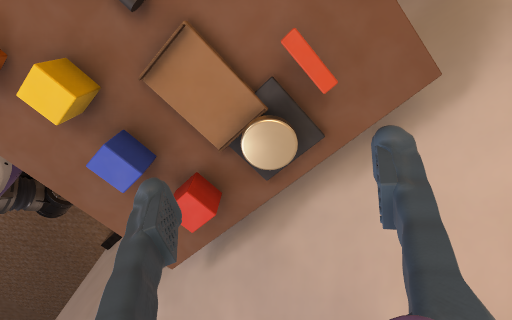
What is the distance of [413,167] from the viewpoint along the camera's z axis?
0.313 feet

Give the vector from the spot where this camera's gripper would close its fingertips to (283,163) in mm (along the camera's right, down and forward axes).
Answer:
(26, -4, 174)

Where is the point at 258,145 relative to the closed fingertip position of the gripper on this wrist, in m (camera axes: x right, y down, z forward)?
(-0.003, -0.025, 0.165)

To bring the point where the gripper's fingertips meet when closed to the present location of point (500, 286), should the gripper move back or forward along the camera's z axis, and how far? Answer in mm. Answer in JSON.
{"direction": "forward", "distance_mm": 42}

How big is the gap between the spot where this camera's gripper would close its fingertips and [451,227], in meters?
0.19

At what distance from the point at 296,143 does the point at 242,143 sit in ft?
0.20

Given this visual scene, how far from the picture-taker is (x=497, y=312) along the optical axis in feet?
0.56

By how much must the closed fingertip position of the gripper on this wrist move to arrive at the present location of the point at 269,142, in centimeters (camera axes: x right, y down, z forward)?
(0.9, -2.8, 16.2)

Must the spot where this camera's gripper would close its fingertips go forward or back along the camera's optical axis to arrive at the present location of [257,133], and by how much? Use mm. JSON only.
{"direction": "forward", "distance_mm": 158}

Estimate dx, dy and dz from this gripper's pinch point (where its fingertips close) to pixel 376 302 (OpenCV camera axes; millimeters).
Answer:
(99, 115, 93)

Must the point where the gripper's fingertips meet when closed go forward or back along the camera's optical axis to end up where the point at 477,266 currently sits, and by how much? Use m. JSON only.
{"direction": "forward", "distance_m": 0.058}

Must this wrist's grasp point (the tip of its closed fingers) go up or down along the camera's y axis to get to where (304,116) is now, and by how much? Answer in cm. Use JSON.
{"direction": "up", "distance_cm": 6.1}

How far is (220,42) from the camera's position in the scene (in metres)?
0.29

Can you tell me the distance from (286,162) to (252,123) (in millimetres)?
61

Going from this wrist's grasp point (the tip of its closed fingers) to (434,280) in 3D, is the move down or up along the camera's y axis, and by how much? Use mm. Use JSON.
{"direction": "down", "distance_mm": 19}

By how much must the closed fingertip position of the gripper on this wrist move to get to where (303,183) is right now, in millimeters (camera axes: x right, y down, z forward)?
(76, 32, 317)

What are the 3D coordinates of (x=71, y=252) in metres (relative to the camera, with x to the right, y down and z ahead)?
(-1.157, 0.580, 1.651)

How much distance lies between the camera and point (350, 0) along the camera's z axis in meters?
0.27

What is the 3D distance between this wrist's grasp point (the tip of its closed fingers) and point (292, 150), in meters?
0.17

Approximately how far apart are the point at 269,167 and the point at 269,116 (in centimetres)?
6.1
